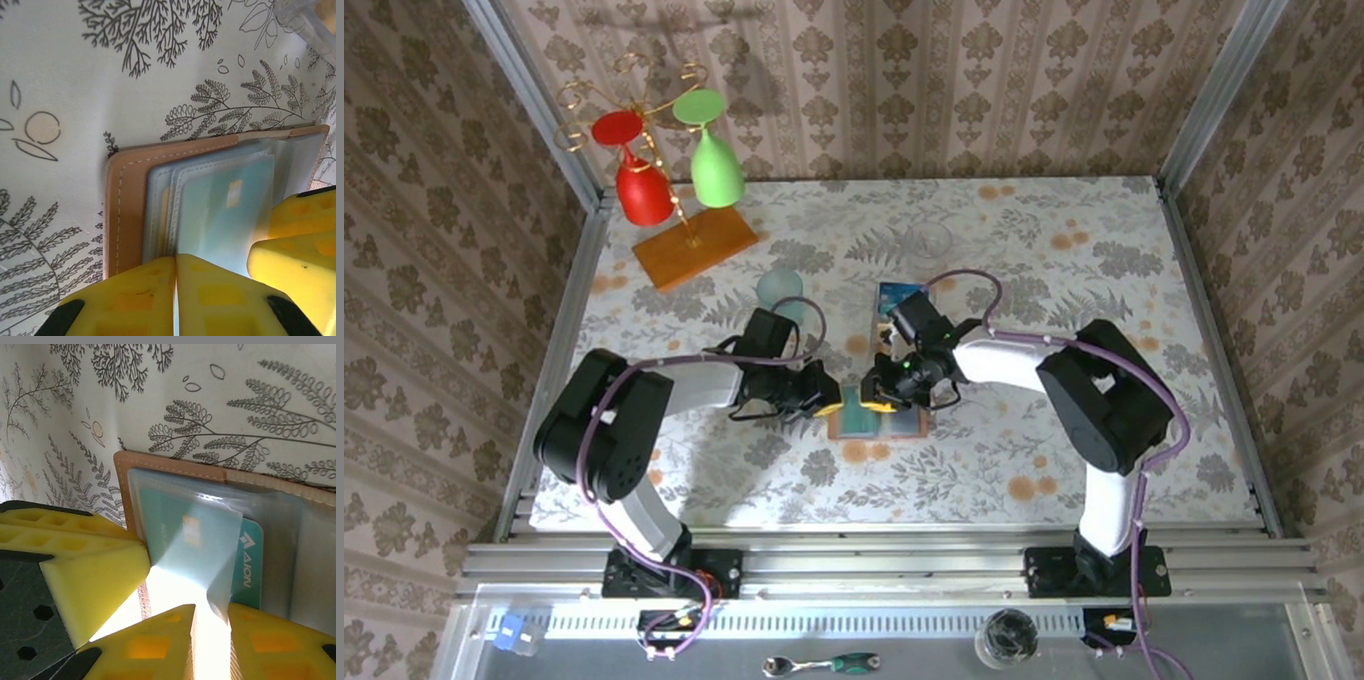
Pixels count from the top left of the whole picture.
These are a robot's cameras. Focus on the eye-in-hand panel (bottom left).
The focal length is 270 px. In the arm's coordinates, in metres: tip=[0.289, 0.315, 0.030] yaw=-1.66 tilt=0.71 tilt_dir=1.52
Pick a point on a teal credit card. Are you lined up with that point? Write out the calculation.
Teal credit card: at (251, 554)
Going straight down, the gripper lands at: (220, 606)
Error right in the image ~ 0.012 m
Error up in the image ~ 0.028 m
Image right, in the arm's axes = (cos(yaw), sin(yaw)) = (cos(-1.66), sin(-1.66)) = (-0.089, -0.996)
Image up, in the arm's axes = (-sin(yaw), cos(yaw)) = (0.996, -0.089)
Move = error right * image right + error up * image up = 0.012 * (-0.089, -0.996) + 0.028 * (0.996, -0.089) = (0.027, -0.014) m
Goal = tip + move = (0.289, 0.315) + (0.027, -0.014) = (0.316, 0.301) m
Distance to move = sqrt(0.027**2 + (-0.014)**2) = 0.030 m
Lined up (within 0.02 m)? 0.030 >= 0.02, so no
